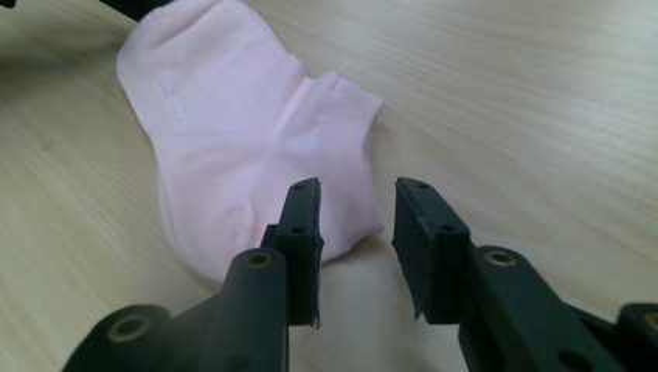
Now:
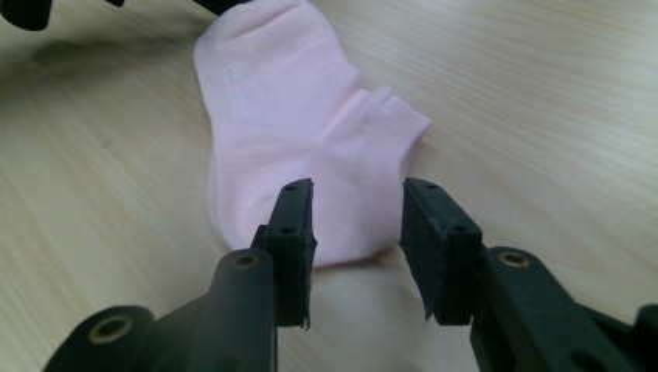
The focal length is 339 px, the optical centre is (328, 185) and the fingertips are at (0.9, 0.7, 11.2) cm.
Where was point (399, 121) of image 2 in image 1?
[352, 105]
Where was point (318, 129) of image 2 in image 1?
[270, 127]
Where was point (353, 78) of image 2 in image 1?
[295, 68]
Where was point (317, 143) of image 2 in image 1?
[271, 142]
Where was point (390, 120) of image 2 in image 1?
[343, 105]
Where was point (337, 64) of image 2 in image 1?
[276, 56]
